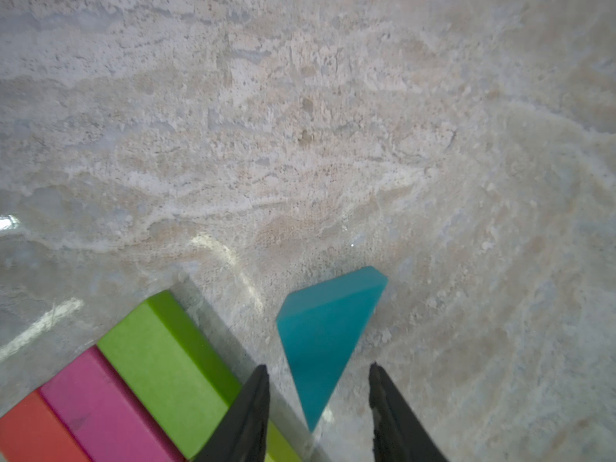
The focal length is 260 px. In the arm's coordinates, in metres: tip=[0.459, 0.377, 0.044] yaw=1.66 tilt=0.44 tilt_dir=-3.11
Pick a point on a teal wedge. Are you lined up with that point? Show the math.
Teal wedge: pixel (323, 336)
Going straight down, the gripper lands at: (324, 372)
Gap right in the image ≈ -0.001 m
Gap up in the image ≈ 0.013 m
Image right, in the arm's axes = (cos(yaw), sin(yaw)) = (cos(1.66), sin(1.66)) = (-0.089, 0.996)
Image up, in the arm's axes = (-sin(yaw), cos(yaw)) = (-0.996, -0.089)
Move = gap right × image right + gap up × image up = -0.001 × (-0.089, 0.996) + 0.013 × (-0.996, -0.089) = (-0.013, -0.002) m
Target = tip + move = (0.459, 0.377) + (-0.013, -0.002) = (0.446, 0.375) m
Length of the move = √((-0.013)² + (-0.002)²) = 0.013 m
Lined up (within 0.02 m)? 0.013 < 0.02, so yes
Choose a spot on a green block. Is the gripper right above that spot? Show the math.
Green block: pixel (162, 352)
Going straight down, the gripper lands at: (324, 372)
Gap right in the image ≈ -0.067 m
Gap up in the image ≈ 0.002 m
Image right, in the arm's axes = (cos(yaw), sin(yaw)) = (cos(1.66), sin(1.66)) = (-0.089, 0.996)
Image up, in the arm's axes = (-sin(yaw), cos(yaw)) = (-0.996, -0.089)
Move = gap right × image right + gap up × image up = -0.067 × (-0.089, 0.996) + 0.002 × (-0.996, -0.089) = (0.004, -0.067) m
Target = tip + move = (0.459, 0.377) + (0.004, -0.067) = (0.463, 0.310) m
Length of the move = √(0.004² + (-0.067)²) = 0.067 m
Lined up (within 0.02 m)? 0.067 ≥ 0.02, so no
